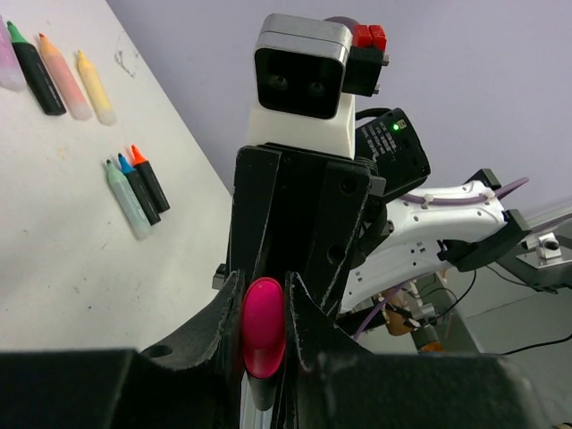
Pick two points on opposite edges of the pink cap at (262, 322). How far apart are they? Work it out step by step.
Real span ≈ 3.4 cm
Edges: (262, 278), (264, 378)
Span in the image = √((264 − 262)² + (378 − 278)²) = 100 px
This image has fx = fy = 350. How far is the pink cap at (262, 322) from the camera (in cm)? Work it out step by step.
Distance = focal length × real span / span in the image = 350 × 3.4 / 100 = 11.9 cm
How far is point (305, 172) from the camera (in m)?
0.173
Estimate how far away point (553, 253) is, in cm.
78.7
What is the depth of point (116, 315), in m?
0.346
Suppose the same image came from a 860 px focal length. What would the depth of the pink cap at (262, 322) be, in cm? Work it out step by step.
Distance = focal length × real span / span in the image = 860 × 3.4 / 100 = 29.2 cm
